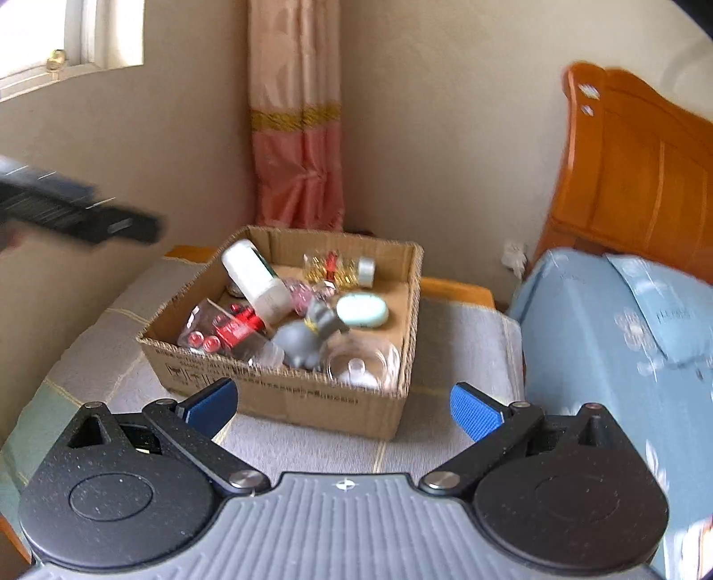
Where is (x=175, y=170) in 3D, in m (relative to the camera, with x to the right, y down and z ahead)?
(-0.351, -0.283, 0.585)

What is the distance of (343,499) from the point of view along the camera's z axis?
0.052m

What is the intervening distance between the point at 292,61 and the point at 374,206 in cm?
62.6

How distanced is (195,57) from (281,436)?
730 mm

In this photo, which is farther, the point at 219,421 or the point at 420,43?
the point at 420,43

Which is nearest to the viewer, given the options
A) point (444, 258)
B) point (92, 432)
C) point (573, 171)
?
point (92, 432)

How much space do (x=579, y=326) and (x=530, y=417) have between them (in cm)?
70.8

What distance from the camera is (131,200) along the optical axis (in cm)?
49.0

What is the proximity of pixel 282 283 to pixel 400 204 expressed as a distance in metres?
0.885

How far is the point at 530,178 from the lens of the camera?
928mm

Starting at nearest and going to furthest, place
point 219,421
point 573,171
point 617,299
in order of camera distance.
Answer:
point 219,421
point 617,299
point 573,171

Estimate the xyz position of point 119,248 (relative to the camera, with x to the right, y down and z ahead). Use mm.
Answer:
(-402, -104, 490)

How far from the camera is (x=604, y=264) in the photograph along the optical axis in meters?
0.780

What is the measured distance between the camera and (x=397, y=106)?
92.1 cm

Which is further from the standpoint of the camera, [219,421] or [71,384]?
[71,384]

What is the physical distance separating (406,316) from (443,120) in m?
0.823

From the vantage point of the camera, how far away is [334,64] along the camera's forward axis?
0.704m

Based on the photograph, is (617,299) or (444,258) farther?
(444,258)

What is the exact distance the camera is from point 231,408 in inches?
4.72

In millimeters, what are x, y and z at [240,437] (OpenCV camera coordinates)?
(-98, 124, 288)

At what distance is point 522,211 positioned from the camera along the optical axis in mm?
1006

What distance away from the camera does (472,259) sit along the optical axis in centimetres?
117.6

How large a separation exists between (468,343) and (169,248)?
60.2 cm
